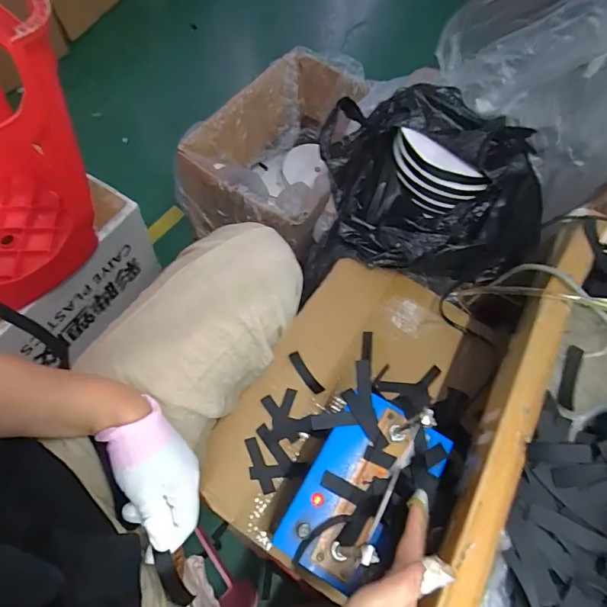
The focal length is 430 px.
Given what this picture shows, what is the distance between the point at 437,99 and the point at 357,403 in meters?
0.52

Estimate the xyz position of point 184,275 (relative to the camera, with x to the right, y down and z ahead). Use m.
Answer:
(-0.127, -0.030, 0.454)

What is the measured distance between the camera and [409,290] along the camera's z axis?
677 mm

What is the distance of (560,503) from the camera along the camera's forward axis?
0.36m

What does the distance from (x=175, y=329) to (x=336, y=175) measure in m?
0.48

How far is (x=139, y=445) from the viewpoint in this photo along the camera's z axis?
361mm

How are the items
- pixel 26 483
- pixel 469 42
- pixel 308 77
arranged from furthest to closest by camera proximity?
pixel 308 77 → pixel 469 42 → pixel 26 483

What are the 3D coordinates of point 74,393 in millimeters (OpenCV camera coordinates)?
(-193, 76, 360)

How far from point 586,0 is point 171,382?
0.56m

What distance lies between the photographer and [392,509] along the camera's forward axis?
400 millimetres

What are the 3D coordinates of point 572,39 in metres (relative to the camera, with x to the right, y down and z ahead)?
(0.292, -0.287, 0.464)

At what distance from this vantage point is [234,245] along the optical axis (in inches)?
17.90

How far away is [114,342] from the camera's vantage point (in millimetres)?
424

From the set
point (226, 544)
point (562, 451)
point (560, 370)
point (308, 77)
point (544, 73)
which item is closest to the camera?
point (562, 451)

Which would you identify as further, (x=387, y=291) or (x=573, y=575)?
(x=387, y=291)

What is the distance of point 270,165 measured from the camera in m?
1.25

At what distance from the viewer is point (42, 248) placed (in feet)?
2.65

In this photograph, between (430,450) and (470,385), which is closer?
(430,450)

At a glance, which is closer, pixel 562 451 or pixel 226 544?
pixel 562 451

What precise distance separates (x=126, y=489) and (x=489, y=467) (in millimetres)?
310

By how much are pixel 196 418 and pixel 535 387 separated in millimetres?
336

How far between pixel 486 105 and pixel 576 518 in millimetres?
536

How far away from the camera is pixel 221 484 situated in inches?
20.45
